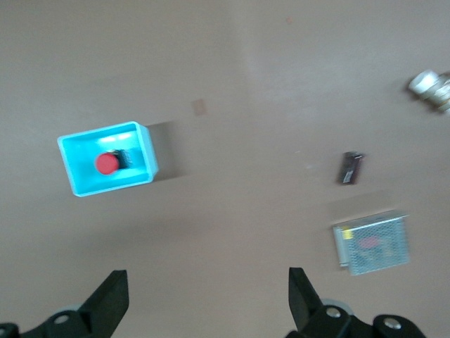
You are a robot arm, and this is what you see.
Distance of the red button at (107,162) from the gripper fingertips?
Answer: 36.9 centimeters
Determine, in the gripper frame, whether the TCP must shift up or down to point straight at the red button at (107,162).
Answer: up
